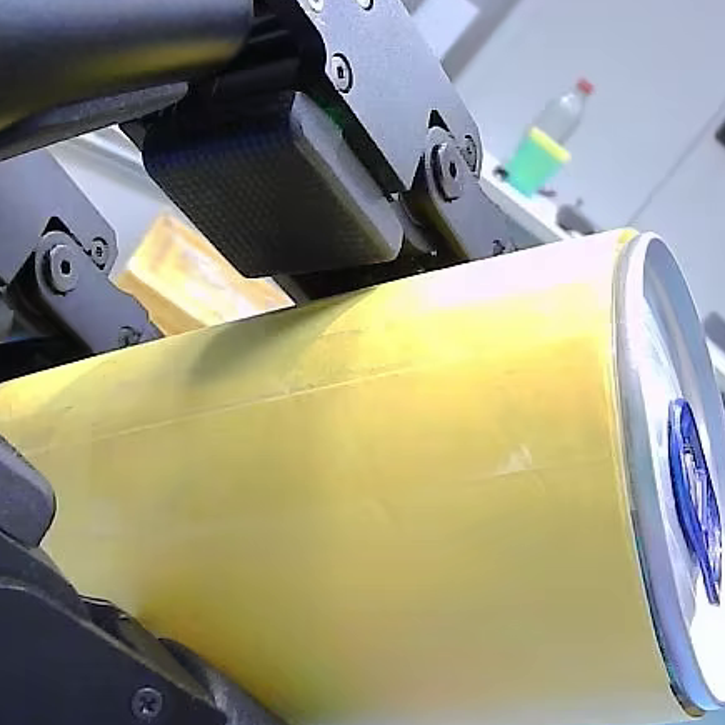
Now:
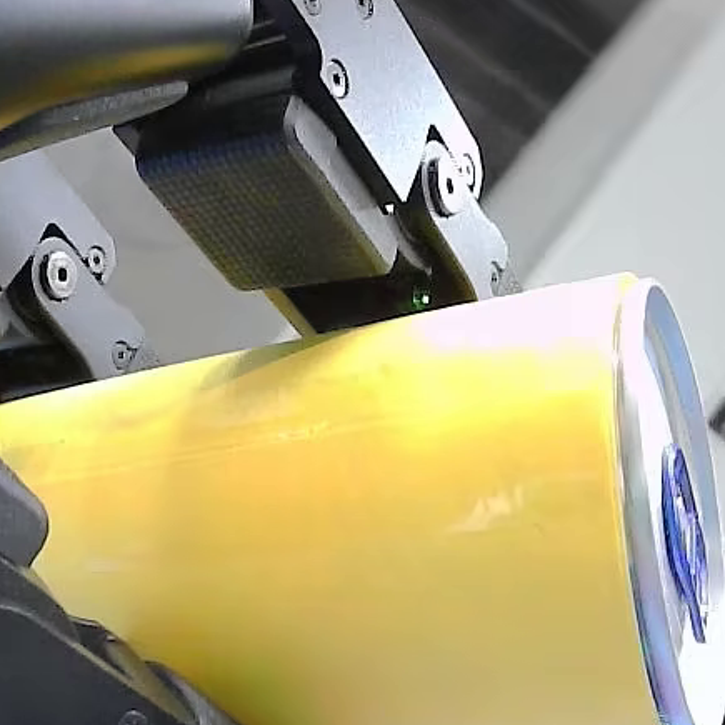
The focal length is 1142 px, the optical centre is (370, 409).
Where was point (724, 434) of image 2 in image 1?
out of view
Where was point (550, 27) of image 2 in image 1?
out of view
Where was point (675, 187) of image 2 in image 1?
out of view
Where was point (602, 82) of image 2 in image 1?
out of view
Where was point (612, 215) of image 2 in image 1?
out of view
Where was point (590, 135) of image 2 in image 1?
out of view
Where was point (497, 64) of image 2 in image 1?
out of view
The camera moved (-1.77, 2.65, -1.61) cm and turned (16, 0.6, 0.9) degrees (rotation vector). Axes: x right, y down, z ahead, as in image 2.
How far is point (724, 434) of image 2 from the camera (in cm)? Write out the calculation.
Match in image 1: out of view, so can't triangulate
Estimated depth ≈ 221.0 cm
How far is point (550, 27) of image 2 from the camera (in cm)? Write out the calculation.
Match in image 1: out of view, so can't triangulate
Estimated depth ≈ 222.0 cm
